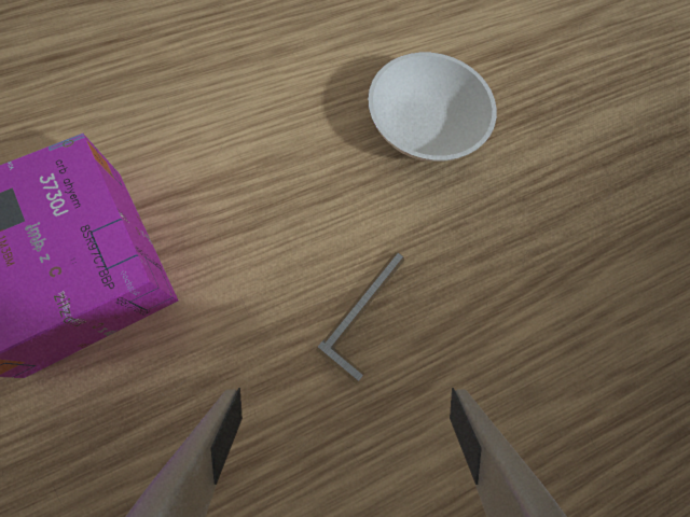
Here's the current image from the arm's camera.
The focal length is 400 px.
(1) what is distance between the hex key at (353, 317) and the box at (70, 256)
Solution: Just about 14.8cm.
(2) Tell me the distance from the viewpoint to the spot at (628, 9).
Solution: I'd estimate 33.9cm.
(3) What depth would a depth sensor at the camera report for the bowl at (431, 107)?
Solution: Close to 28.9cm.
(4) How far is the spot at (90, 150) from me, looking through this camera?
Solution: About 21.6cm from the camera.
